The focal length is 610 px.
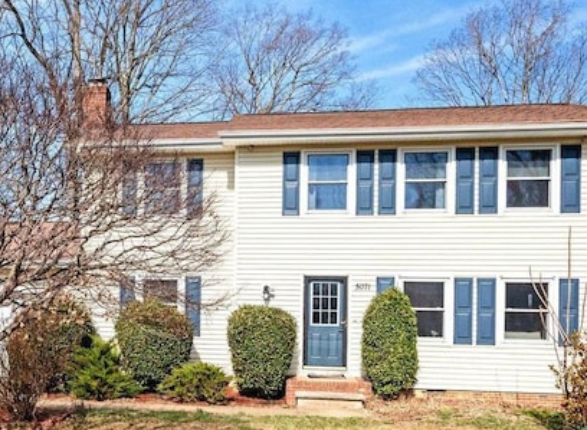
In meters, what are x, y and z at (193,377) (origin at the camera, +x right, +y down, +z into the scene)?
(-1.87, 3.04, 11.17)

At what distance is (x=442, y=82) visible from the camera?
2796 centimetres

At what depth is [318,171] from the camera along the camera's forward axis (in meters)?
12.4

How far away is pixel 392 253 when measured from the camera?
39.5 ft

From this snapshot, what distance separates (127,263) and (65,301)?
2.90ft

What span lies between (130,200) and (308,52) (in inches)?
877

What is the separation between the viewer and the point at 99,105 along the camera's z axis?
9131 millimetres

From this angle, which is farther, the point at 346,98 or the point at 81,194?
the point at 346,98

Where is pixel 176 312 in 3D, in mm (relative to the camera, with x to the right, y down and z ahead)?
(-2382, 1988, 12156)

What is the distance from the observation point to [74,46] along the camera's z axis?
795 inches

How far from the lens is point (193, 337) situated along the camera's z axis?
41.4 ft

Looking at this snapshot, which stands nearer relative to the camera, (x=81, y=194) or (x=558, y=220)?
(x=81, y=194)

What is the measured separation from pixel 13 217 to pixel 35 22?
53.5 feet

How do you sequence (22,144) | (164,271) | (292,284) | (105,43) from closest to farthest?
(22,144) → (164,271) → (292,284) → (105,43)

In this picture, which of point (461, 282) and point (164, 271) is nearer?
point (164, 271)

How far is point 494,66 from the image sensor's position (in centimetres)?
2698

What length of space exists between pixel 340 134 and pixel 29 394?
7.16 m

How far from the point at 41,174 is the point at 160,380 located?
6.83m

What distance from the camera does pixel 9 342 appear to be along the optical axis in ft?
28.9

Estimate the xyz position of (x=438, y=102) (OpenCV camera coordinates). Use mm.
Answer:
(6495, -5042, 27701)

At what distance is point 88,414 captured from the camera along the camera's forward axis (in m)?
9.89

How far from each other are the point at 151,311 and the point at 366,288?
4271mm

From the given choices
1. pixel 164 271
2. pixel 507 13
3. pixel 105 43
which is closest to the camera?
pixel 164 271
